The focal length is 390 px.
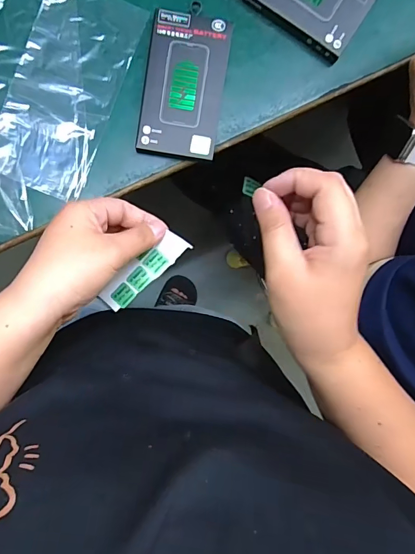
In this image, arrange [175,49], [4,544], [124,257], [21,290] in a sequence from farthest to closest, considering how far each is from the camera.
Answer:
1. [175,49]
2. [124,257]
3. [21,290]
4. [4,544]

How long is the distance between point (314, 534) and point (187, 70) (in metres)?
0.384

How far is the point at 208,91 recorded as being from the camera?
1.282ft

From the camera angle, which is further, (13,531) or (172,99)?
(172,99)

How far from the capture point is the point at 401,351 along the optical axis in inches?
13.74

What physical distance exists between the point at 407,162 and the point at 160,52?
0.255 metres

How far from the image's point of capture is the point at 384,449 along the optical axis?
0.264 m

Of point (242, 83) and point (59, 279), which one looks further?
point (242, 83)

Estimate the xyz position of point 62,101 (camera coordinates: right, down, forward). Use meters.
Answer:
(-0.146, -0.175, 0.387)

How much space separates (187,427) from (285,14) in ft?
1.292

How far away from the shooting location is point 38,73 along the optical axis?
0.382 metres

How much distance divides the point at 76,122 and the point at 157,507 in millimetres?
359

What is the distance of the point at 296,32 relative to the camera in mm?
402

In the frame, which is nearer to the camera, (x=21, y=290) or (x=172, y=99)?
(x=21, y=290)

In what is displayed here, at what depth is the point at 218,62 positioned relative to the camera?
39.2 cm

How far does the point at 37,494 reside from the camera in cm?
15.5

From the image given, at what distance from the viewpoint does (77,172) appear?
0.392 metres

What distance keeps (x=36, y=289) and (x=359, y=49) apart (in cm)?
39.4

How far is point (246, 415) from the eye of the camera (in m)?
0.232

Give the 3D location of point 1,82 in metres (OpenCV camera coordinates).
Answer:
(-0.205, -0.192, 0.378)

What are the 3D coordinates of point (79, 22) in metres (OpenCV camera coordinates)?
(-0.128, -0.251, 0.387)

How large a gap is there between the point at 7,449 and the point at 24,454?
0.034 ft

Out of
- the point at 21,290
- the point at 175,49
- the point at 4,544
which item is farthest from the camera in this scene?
the point at 175,49
